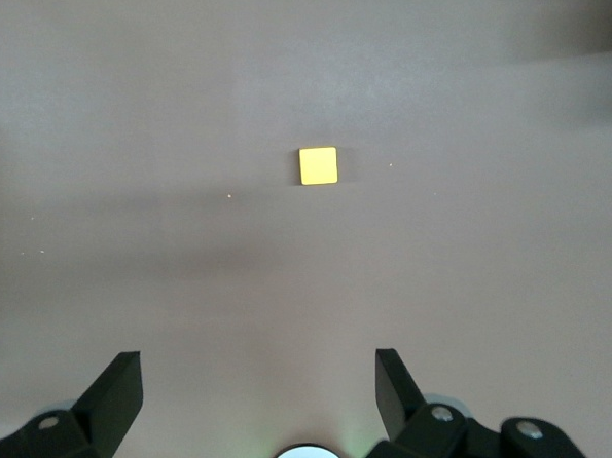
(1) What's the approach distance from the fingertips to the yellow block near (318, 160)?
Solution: Around 40.3 centimeters
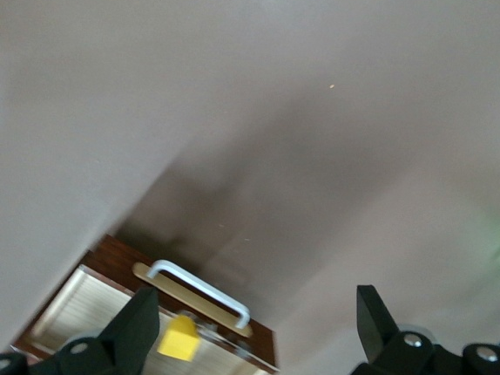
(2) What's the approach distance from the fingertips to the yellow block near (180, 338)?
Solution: Around 29.4 centimeters
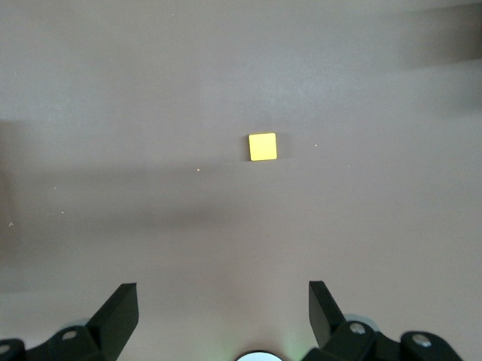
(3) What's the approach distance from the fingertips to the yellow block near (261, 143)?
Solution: Around 40.3 centimeters
